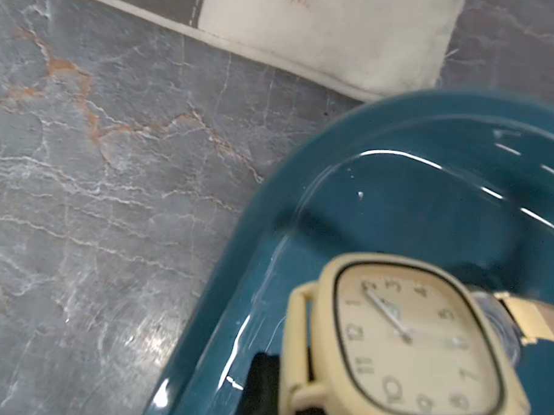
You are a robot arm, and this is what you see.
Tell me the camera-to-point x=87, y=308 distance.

15.9 centimeters

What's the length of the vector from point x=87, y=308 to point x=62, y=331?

1.3 centimeters

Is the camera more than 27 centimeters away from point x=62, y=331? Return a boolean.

false

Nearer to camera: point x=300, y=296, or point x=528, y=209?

point x=300, y=296

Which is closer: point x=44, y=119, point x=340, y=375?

point x=340, y=375

